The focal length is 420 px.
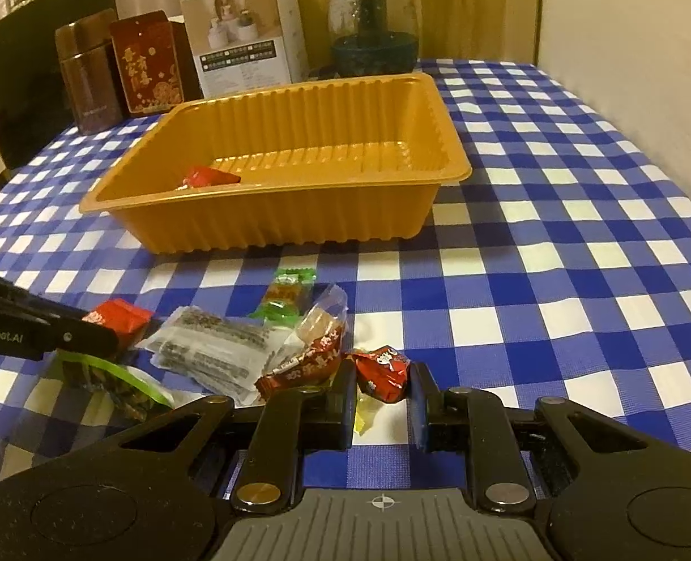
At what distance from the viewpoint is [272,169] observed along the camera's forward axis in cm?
39.7

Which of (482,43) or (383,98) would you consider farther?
(482,43)

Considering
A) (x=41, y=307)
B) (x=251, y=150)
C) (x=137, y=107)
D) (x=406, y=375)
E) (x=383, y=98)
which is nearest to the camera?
(x=406, y=375)

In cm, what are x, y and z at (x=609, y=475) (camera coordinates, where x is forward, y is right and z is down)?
(5.3, 4.1, 3.2)

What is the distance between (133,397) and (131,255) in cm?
17.4

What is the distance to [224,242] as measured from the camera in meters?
0.299

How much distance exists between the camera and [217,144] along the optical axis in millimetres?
423

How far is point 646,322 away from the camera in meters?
0.209

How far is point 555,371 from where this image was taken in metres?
0.199

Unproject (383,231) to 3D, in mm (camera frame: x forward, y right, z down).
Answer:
(286, 25, -33)

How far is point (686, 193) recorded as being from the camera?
0.994 feet

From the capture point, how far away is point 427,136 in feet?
1.049

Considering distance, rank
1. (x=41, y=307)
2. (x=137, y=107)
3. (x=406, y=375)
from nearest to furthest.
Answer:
(x=406, y=375)
(x=41, y=307)
(x=137, y=107)

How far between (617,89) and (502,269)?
0.340 metres

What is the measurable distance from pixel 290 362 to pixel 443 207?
0.184 metres

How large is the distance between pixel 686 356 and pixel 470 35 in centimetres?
60.6

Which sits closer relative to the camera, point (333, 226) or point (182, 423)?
point (182, 423)

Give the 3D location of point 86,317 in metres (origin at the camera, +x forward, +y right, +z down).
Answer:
(0.226, -0.161, 0.023)

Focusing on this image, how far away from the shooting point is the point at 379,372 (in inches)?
5.32

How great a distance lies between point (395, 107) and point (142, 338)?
1.008ft

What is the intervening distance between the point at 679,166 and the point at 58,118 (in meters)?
1.140

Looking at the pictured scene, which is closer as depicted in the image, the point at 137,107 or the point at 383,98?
the point at 383,98

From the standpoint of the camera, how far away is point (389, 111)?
0.393 meters
